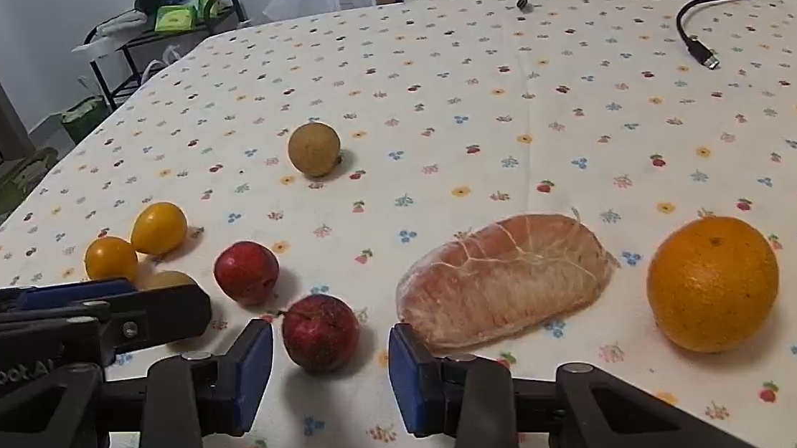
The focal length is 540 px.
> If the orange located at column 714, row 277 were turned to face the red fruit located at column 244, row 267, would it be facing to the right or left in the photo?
left
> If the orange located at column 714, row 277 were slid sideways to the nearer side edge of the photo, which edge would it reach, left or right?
right
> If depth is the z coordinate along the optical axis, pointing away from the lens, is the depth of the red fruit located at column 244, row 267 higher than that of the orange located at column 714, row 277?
yes
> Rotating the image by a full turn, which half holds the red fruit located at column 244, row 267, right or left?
left
